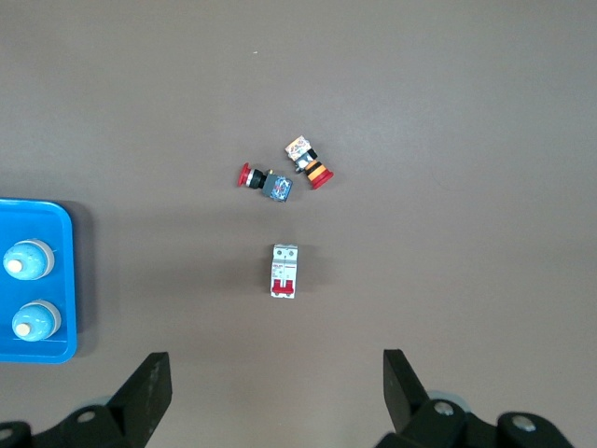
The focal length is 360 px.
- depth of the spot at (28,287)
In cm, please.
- 58.6 centimetres
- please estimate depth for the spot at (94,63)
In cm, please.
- 53.1 centimetres
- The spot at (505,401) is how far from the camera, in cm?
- 63.0 centimetres
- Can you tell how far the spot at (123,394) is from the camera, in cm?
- 11.6 centimetres
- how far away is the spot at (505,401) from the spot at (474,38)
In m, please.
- 0.605 metres
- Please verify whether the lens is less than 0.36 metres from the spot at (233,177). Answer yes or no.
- No
